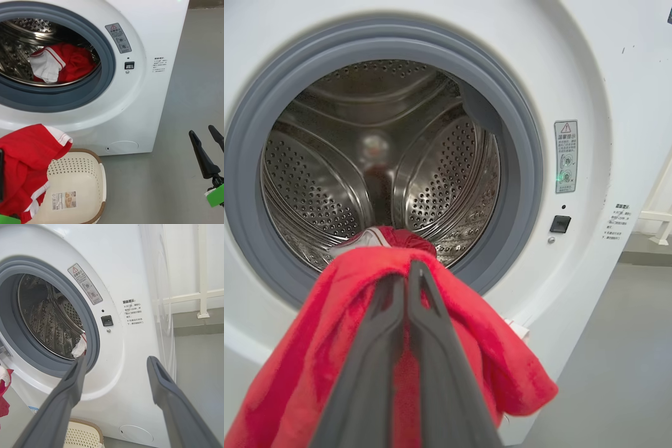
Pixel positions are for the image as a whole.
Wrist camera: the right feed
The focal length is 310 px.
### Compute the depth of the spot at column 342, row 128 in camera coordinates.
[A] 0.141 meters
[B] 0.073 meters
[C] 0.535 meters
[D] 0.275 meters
[C]

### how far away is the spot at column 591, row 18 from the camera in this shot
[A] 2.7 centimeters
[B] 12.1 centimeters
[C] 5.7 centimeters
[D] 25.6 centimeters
[D]

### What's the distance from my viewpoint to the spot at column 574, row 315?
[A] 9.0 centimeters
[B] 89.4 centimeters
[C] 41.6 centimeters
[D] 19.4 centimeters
[C]

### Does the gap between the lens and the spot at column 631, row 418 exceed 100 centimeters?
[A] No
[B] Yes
[A]

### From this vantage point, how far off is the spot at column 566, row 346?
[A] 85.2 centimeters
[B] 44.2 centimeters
[B]

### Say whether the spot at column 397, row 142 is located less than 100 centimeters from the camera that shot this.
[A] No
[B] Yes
[B]

